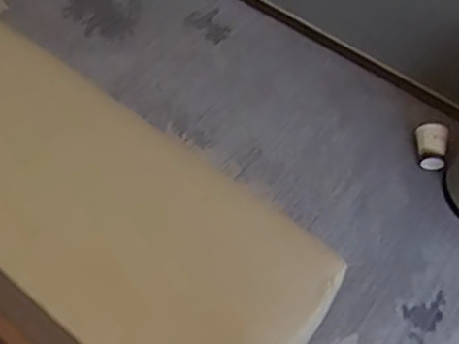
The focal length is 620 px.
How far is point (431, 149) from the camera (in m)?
1.44
